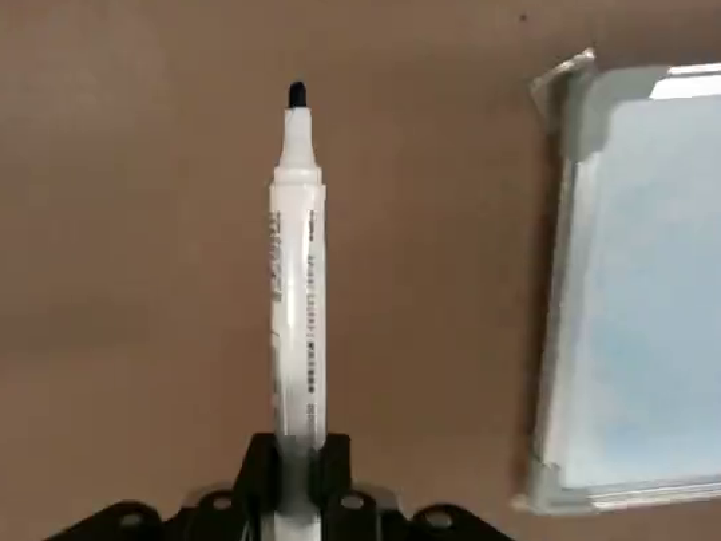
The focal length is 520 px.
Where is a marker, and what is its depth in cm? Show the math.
Position in the image: (296, 188)
Opposite edges: (272, 329), (324, 329)
Span in the image = 324 − 272 = 52 px
Real span ≈ 1.3 cm
Distance from the camera = focal length × real span ÷ span in the image = 520 × 1.3 ÷ 52 = 13.0 cm
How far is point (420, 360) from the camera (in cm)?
33.3
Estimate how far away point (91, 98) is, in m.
0.267
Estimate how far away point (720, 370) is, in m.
0.342
